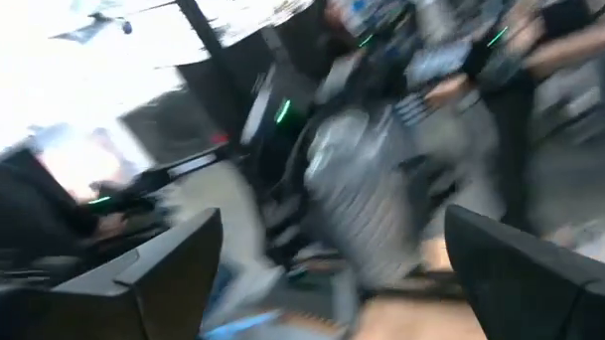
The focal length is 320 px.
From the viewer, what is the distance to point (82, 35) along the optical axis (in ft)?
6.278

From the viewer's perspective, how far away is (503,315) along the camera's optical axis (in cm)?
7.7

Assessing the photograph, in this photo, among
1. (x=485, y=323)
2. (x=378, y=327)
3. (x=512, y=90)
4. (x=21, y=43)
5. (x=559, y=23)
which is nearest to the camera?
(x=485, y=323)

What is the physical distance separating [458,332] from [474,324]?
32mm

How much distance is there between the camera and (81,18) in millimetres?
1912

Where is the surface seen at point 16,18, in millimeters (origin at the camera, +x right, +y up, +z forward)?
(-1700, 899, 1859)

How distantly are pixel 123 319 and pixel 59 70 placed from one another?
244.7 centimetres

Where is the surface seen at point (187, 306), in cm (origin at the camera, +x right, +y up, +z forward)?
(-3.0, -3.5, 8.2)

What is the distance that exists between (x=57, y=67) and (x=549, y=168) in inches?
111.41

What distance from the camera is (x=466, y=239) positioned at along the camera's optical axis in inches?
3.54

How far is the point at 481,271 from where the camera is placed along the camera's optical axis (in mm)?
85

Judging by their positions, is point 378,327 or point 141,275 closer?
point 141,275

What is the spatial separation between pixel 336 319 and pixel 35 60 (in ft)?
7.483

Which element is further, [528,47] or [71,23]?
[71,23]

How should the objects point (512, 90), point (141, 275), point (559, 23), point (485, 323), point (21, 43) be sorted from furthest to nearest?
point (21, 43) > point (559, 23) > point (512, 90) > point (485, 323) > point (141, 275)

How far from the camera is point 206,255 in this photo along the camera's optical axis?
9.2 centimetres

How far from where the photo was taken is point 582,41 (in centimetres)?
130.5

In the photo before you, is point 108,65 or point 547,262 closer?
point 547,262

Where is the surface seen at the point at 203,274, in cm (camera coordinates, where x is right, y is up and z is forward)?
(-2.8, -3.0, 9.1)

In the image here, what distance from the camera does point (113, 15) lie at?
1.926 m

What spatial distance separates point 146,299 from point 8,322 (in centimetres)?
2.8

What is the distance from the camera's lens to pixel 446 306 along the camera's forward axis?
0.650m

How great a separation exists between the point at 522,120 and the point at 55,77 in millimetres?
2383
